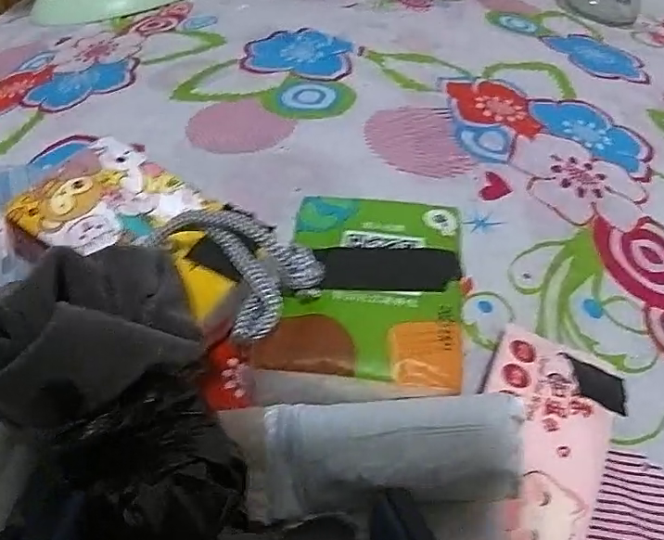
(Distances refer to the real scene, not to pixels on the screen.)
From the point at (626, 45) to the point at (455, 375) it is 41.3 cm.
Ranking the point at (628, 143) and the point at (559, 476) by depth, the farther comes out as the point at (628, 143).
The point at (312, 212) has a depth from the camera of 18.1 cm.
Checking the point at (455, 375) against the point at (218, 187), the farther from the camera turns out to be the point at (218, 187).
From where the picture was taken, the point at (248, 48) is about 34.8 cm away.
